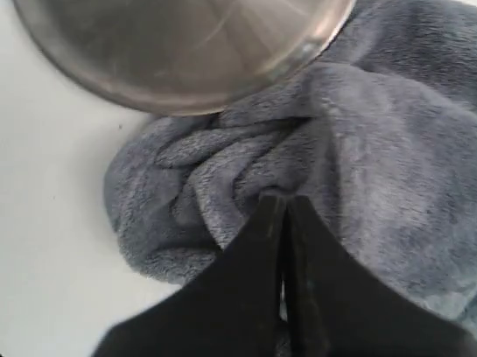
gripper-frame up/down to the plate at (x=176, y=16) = up 42 millimeters
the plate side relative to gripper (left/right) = left
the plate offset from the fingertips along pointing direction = 216 millimeters
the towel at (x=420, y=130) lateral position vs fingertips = right 66 millimeters
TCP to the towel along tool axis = 90 millimeters
